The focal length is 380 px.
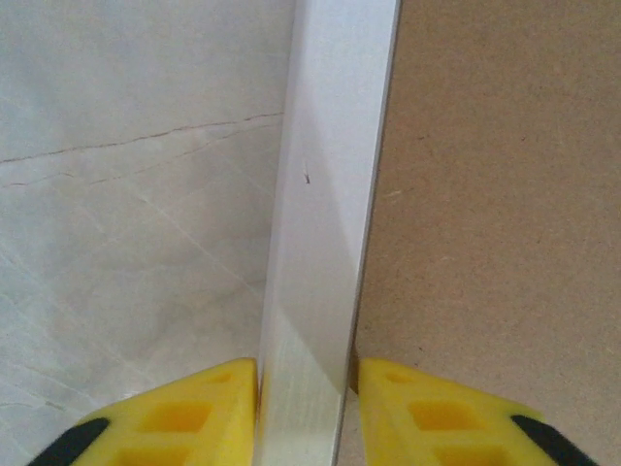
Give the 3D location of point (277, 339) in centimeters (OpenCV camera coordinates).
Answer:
(-0.6, 2.5, 9.1)

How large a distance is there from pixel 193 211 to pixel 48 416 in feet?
0.230

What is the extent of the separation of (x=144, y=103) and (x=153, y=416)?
0.237 ft

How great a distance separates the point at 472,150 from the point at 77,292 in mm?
116

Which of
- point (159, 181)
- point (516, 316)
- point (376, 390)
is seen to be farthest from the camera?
point (516, 316)

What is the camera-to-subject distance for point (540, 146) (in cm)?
11.2

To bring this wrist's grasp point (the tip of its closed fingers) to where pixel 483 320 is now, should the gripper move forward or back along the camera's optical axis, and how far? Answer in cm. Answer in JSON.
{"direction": "forward", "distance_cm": 2.5}

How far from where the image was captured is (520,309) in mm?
120

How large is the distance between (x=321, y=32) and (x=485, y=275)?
83 millimetres

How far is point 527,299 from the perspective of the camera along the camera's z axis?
0.119 metres

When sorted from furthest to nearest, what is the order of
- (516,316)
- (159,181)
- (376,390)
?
(516,316), (159,181), (376,390)

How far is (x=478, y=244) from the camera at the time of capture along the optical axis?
0.114m

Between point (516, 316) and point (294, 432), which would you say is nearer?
point (294, 432)

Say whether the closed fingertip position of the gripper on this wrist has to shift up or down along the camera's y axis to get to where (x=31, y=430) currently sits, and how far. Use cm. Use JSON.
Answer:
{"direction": "down", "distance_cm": 1.9}

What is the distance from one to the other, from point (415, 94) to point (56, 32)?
0.091 metres

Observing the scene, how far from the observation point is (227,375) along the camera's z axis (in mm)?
81

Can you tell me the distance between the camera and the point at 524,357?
12.3 centimetres

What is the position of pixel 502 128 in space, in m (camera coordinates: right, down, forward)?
(0.057, -0.031, 0.109)

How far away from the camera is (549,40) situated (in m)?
0.107

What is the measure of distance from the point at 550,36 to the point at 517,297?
7.7 cm

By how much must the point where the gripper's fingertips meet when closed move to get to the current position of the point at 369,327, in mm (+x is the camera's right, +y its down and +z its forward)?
(18, -7, 21)

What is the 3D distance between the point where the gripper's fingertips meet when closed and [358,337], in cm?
2.6

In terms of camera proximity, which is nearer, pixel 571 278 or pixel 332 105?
pixel 332 105

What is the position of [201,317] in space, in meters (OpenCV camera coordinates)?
(-0.029, 0.023, 0.106)

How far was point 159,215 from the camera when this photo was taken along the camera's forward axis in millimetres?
100

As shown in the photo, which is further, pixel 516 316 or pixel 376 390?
pixel 516 316

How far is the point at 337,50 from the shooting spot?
0.086m
